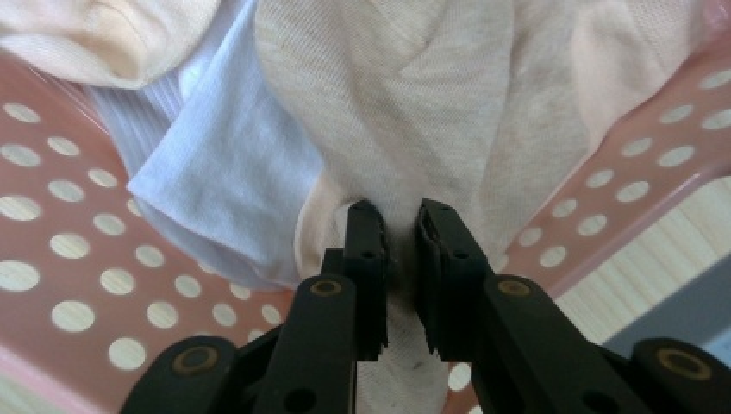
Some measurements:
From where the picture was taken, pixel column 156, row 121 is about 134 millimetres away.
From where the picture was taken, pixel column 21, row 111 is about 119 millimetres away.
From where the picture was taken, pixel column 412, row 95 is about 96 millimetres away.
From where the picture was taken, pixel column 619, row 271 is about 164 millimetres away.
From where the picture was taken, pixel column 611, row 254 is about 107 millimetres away.
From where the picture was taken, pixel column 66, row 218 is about 105 millimetres away.
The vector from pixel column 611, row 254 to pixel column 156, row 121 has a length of 155 millimetres.
